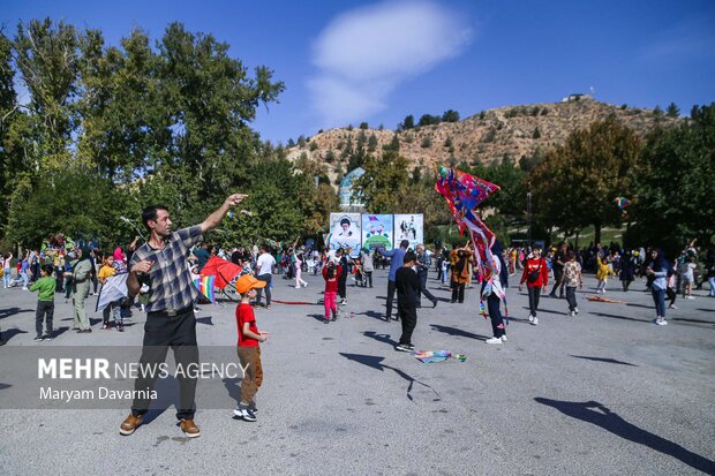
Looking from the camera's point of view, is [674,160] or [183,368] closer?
[183,368]

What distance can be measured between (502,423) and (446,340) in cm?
467

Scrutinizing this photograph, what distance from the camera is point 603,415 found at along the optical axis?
18.7 feet

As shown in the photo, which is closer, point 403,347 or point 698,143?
point 403,347

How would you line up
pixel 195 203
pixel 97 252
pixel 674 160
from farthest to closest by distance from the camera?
pixel 195 203 → pixel 674 160 → pixel 97 252

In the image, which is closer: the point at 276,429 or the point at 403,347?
the point at 276,429

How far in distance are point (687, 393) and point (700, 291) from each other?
1811 centimetres

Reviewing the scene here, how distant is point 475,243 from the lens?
33.7 ft

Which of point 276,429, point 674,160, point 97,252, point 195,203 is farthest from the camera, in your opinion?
point 195,203

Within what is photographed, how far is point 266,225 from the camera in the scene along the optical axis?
42.7m

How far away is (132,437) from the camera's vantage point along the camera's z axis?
4906 mm

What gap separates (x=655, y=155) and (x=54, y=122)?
4583 cm

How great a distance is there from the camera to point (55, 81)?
41.5 metres

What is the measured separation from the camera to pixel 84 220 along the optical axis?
1200 inches

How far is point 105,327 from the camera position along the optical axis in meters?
11.2

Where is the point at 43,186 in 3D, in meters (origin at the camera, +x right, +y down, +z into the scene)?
(-20.00, -3.30, 32.69)

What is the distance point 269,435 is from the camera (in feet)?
16.5

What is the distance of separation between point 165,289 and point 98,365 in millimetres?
3929

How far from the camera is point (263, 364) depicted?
7.93m

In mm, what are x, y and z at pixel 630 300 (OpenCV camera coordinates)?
(9616, 2196, 18109)

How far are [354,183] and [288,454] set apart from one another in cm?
6253

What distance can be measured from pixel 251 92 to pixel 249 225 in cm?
1207

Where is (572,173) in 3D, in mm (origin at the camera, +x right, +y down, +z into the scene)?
(18464, -5544, 44094)
